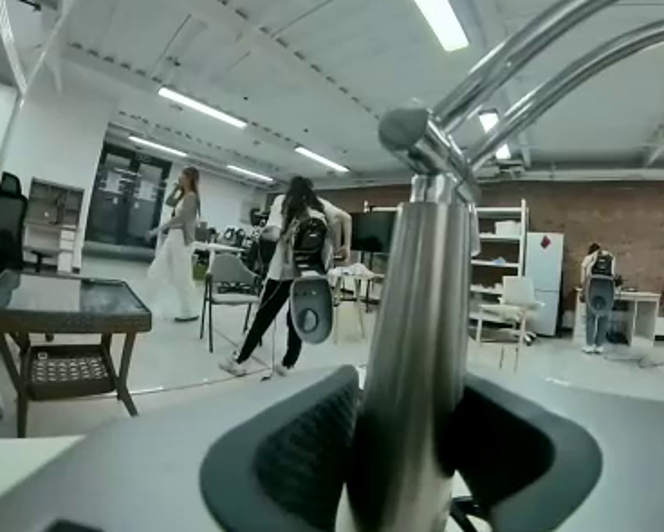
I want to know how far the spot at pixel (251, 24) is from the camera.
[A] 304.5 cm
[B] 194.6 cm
B
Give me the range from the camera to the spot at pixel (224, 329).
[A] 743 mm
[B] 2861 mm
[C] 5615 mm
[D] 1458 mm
B
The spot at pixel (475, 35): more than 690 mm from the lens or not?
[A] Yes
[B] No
A
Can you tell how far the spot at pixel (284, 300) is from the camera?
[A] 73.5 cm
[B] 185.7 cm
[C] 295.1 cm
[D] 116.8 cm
B
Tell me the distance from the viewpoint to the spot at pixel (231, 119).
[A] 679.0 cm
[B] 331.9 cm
B
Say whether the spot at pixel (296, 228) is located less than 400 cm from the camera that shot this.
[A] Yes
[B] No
A
